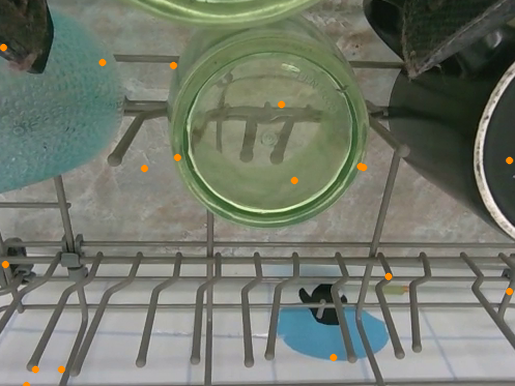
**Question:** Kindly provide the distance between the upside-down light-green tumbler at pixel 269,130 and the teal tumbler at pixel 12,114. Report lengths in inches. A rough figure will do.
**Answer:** Roughly 3 inches.

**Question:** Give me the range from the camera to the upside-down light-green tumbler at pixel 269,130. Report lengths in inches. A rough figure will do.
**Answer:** Roughly 5 inches.

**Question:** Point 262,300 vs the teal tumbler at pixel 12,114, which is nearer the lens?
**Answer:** The teal tumbler at pixel 12,114.

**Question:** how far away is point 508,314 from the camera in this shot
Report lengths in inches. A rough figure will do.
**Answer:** Roughly 13 inches.

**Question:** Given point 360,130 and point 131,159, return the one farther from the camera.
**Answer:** Point 131,159.

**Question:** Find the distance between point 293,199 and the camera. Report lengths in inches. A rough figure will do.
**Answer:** Roughly 5 inches.

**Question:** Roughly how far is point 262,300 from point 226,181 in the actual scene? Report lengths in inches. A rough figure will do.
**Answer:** Roughly 8 inches.

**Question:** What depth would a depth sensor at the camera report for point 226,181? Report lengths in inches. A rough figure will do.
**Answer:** Roughly 5 inches.

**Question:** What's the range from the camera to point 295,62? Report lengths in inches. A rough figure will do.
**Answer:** Roughly 5 inches.

